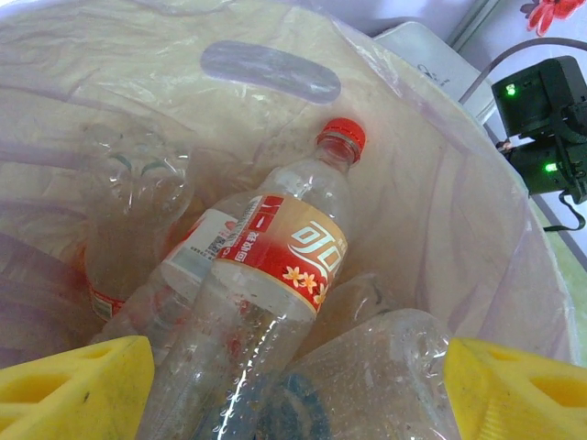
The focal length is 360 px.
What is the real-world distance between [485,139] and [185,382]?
0.619 feet

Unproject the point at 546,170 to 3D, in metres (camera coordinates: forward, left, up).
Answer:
(0.348, -0.246, 0.047)

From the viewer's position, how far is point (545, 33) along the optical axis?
65.6 cm

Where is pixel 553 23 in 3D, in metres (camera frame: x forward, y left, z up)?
(0.642, -0.467, 0.353)

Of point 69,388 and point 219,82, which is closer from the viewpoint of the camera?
point 69,388

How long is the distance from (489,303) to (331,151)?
127 millimetres

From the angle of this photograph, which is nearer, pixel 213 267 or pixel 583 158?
pixel 213 267

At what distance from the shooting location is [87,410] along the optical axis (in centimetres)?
6.7

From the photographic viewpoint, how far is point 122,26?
0.156 metres

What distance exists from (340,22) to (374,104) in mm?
53

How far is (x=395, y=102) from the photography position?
0.220 meters

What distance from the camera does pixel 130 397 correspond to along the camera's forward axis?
0.273 feet

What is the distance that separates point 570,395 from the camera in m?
0.066

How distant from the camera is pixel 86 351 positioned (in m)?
0.079

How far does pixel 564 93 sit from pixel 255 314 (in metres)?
0.350

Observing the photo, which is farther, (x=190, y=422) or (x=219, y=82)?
(x=219, y=82)

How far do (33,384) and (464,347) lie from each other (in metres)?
0.089

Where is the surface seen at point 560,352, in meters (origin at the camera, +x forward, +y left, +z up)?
(0.138, -0.104, -0.052)

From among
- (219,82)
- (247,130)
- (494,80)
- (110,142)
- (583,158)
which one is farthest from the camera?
(494,80)

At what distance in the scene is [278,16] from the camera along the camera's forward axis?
0.193 m

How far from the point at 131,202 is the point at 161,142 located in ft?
0.121

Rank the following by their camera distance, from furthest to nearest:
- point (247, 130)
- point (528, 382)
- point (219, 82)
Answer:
point (247, 130) → point (219, 82) → point (528, 382)

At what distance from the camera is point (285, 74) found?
0.224 meters
